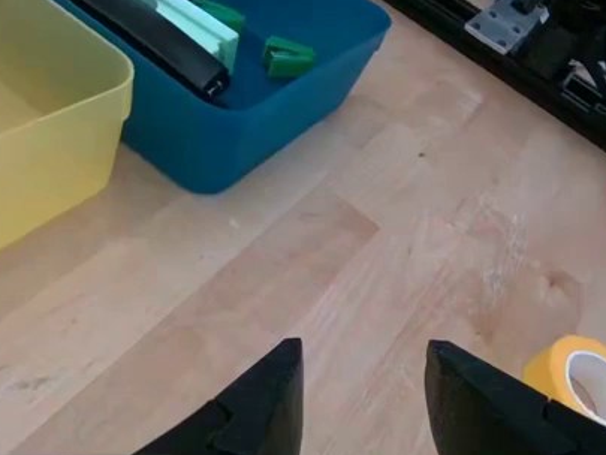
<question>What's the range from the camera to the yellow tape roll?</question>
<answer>By my estimate, the yellow tape roll is 10 inches from the camera.</answer>
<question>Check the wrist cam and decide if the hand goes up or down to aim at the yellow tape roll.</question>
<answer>To line up on the yellow tape roll, the camera view shows the gripper should go down.</answer>
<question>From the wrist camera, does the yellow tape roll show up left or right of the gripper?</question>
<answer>To center on the yellow tape roll, the arm must translate right.</answer>
